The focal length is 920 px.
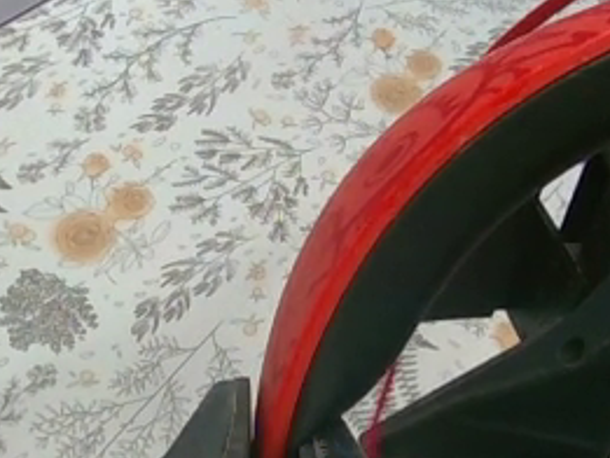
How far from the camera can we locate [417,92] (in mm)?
716

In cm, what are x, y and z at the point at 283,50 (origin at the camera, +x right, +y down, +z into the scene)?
(-1.7, -13.7, 71.8)

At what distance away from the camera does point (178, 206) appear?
2.065ft

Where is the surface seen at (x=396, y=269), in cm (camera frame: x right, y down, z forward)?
(1.2, 0.5, 11.9)

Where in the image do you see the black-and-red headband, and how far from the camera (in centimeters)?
(489, 127), 11.5 centimeters

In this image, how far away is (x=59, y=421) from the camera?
0.54 meters

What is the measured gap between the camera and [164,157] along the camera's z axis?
649 millimetres

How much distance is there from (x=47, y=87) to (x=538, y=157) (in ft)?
1.96

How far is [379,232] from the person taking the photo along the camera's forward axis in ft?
0.38

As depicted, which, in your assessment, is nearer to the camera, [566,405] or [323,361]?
[323,361]

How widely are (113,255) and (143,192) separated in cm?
5.4

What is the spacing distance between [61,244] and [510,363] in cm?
38.6

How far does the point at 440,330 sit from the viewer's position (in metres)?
0.61

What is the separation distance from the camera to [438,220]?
119mm

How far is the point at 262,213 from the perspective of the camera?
63.7 cm

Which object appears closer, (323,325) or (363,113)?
(323,325)

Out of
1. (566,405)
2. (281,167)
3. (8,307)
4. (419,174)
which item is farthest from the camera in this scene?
(281,167)

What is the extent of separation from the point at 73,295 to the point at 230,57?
231mm
